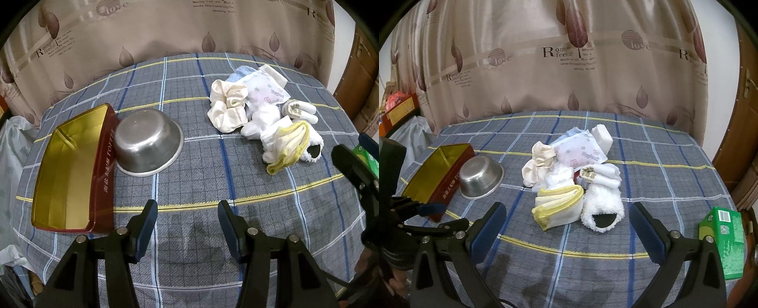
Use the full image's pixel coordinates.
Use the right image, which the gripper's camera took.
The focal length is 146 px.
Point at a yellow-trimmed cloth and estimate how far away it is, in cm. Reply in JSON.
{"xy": [558, 206], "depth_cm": 17.4}
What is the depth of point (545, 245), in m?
0.19
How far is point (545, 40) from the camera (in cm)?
37.4
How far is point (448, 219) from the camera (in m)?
0.21
